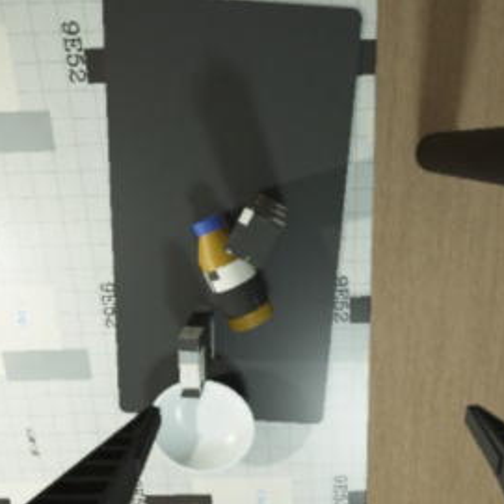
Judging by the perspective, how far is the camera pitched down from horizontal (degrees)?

77

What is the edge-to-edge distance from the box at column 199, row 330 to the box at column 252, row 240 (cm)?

10.1

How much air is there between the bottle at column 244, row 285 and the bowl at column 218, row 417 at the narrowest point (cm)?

6.8

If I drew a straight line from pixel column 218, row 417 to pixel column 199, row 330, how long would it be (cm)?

16.1

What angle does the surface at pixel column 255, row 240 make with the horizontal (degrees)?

0

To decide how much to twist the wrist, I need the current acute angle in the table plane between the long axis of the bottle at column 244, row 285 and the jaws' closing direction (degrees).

67

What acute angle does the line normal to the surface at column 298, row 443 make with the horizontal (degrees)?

90

